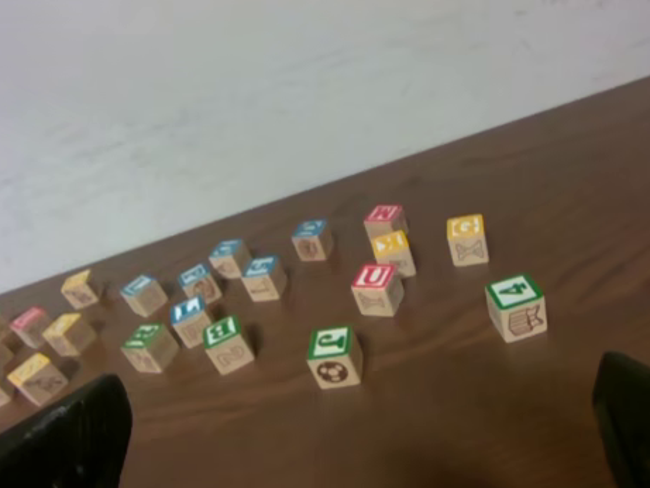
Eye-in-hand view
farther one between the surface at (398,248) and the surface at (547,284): the surface at (398,248)
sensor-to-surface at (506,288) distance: 304 mm
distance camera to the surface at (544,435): 245 mm
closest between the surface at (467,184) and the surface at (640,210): the surface at (640,210)
